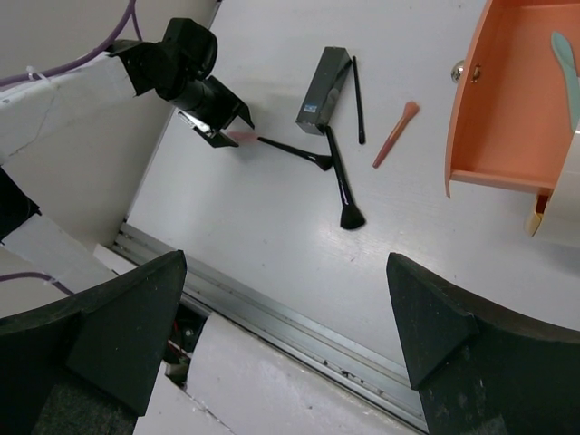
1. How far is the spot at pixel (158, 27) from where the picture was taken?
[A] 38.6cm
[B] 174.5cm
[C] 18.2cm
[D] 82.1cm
[D] 82.1cm
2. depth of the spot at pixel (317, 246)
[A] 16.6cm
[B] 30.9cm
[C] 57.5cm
[C] 57.5cm
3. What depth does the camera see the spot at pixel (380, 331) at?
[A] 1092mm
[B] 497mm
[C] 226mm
[B] 497mm
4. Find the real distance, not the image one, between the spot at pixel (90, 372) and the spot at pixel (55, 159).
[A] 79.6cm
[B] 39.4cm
[A] 79.6cm
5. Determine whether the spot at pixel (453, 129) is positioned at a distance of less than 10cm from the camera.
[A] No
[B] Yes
[A] No
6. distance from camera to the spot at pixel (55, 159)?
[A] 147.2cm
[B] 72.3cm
[B] 72.3cm
